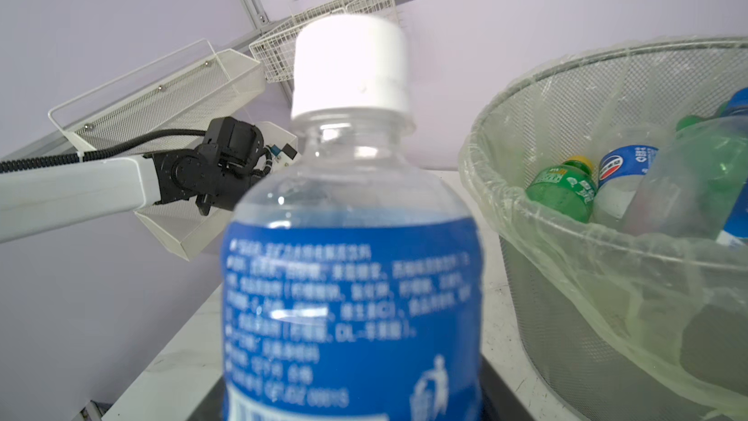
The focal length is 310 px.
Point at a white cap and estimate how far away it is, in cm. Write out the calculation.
Location: (353, 66)
Endpoints: (351, 14), (351, 107)
Apparent span = 107 - 14 = 93 px
True span ~ 1.9 cm
Distance = focal length * true span / apparent span = 310 * 1.9 / 93 = 6.3 cm
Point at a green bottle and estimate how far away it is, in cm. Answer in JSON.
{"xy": [562, 187], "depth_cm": 30.5}
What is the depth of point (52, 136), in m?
0.513
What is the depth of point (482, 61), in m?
0.582
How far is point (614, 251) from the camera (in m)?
0.159
